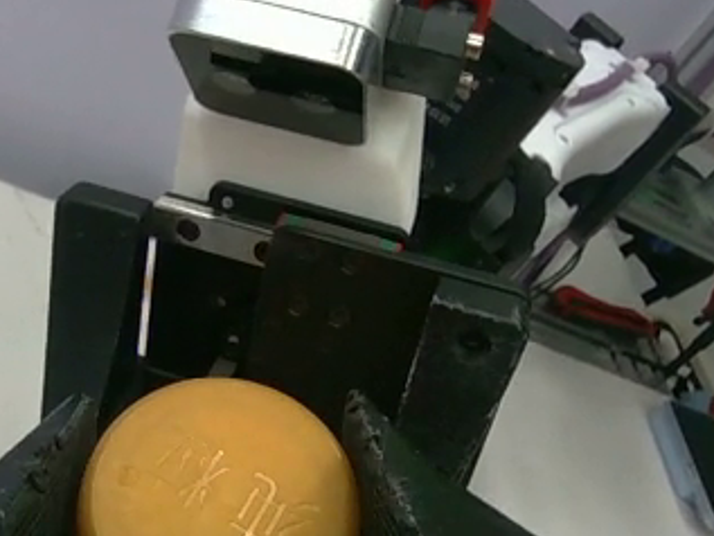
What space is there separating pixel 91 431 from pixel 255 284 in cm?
8.7

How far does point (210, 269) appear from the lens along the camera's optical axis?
220 mm

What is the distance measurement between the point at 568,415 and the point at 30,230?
51.7 cm

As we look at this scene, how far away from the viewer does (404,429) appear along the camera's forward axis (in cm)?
19.5

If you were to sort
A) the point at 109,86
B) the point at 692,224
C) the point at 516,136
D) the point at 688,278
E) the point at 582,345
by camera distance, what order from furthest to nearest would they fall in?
1. the point at 688,278
2. the point at 692,224
3. the point at 582,345
4. the point at 109,86
5. the point at 516,136

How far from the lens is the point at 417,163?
0.704 ft

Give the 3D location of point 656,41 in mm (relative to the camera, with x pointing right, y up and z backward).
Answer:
(225, 171, -702)

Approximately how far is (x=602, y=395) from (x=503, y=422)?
0.188m

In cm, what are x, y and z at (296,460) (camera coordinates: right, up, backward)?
(-0.9, -2.8, -12.6)

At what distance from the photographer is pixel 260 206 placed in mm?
211

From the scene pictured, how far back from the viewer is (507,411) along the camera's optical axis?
79.3 cm

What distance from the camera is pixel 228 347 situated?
8.94 inches

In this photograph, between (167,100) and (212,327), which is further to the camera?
(167,100)

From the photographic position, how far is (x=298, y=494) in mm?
122

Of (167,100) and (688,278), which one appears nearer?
(167,100)

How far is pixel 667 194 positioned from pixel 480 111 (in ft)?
4.154

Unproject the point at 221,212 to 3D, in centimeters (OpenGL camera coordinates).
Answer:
(-3.3, 1.3, -21.3)

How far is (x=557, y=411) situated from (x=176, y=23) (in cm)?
73.2

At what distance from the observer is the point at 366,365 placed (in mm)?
209

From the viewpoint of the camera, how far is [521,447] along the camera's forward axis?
136 millimetres

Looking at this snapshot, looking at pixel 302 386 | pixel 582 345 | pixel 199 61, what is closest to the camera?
pixel 199 61

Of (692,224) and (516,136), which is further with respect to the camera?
(692,224)

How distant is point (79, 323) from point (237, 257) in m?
0.041
